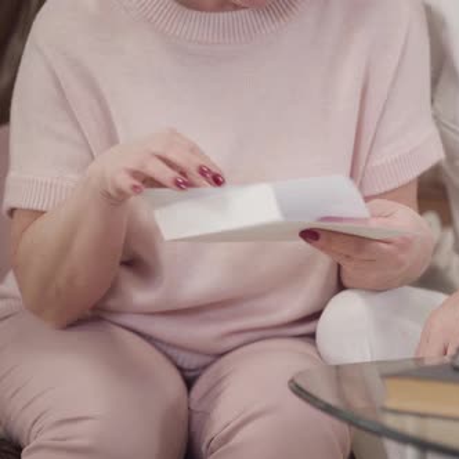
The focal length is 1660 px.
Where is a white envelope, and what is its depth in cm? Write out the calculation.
Position in the image: (261, 212)
Endpoints: (154, 212), (403, 231)
Apparent size = √((403 − 154)² + (231 − 212)²) = 250 px
Physical size ≈ 23.8 cm
Distance = focal length × physical size / apparent size = 1660 × 23.8 / 250 = 158.0 cm
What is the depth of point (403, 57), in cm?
202.3
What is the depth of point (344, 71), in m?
2.01
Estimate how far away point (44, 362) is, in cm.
180.6
